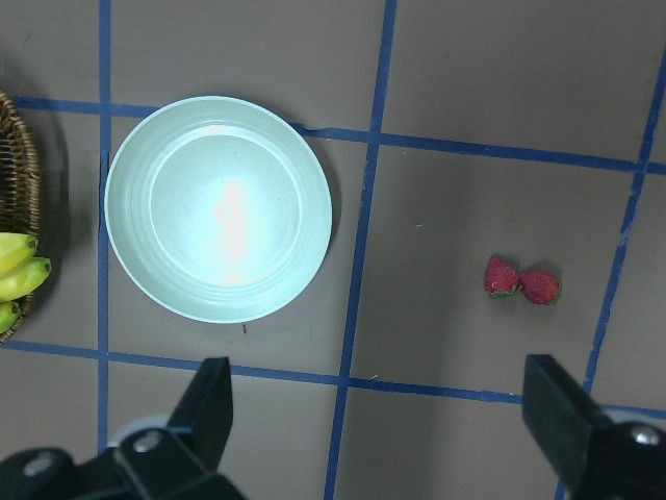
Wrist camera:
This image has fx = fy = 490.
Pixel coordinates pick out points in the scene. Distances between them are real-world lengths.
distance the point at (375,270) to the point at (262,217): 12 cm
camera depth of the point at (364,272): 46 cm
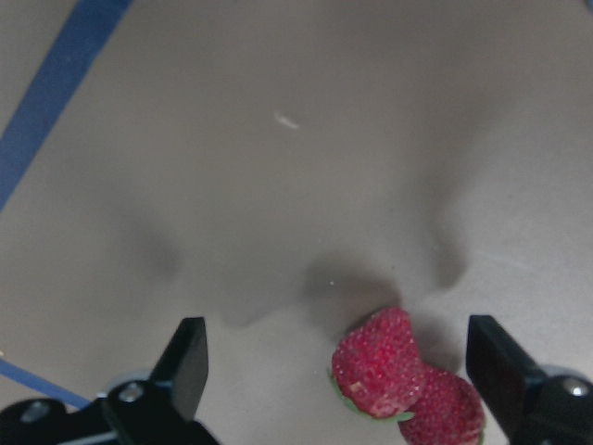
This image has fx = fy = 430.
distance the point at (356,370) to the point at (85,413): 8 cm
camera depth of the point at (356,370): 14 cm
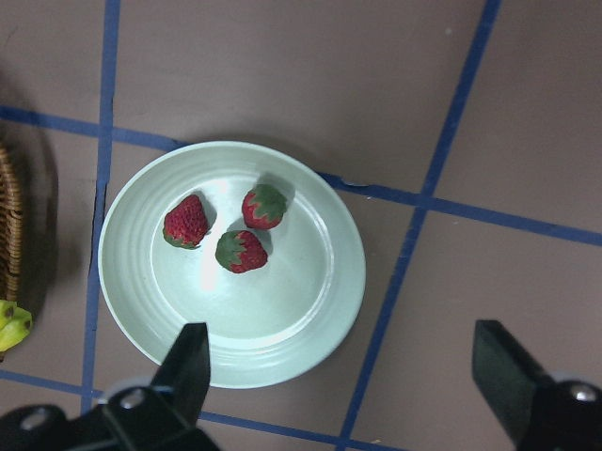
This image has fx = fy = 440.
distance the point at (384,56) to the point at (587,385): 24 cm
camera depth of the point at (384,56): 29 cm
